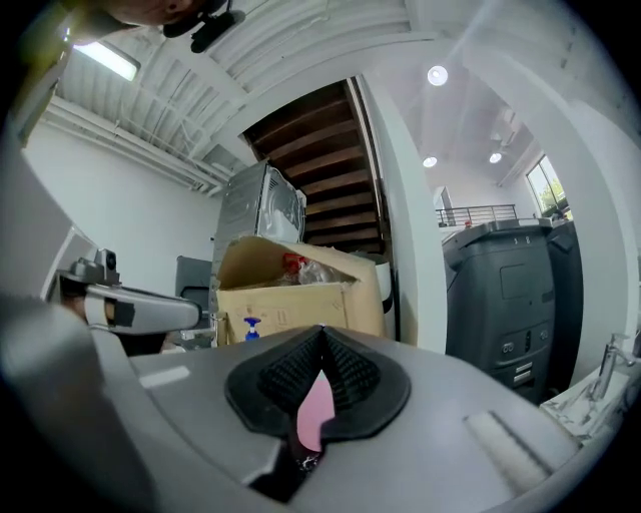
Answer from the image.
> Out of pixel (344, 217) and pixel (364, 191), which one is the farther away?
[A] pixel (344, 217)
[B] pixel (364, 191)
A
> Range to pixel (208, 288)?
[A] 4.67 m
[B] 3.03 m
[C] 1.97 m
C
> how about pixel (420, 285), is it farther than 0.6 m from the camera
[A] No
[B] Yes
A
> Farther one, pixel (328, 231) or pixel (424, 294)?
[A] pixel (328, 231)
[B] pixel (424, 294)
A
> Pixel (336, 115) closer than 2.3 m to the lens?
[A] Yes
[B] No
A
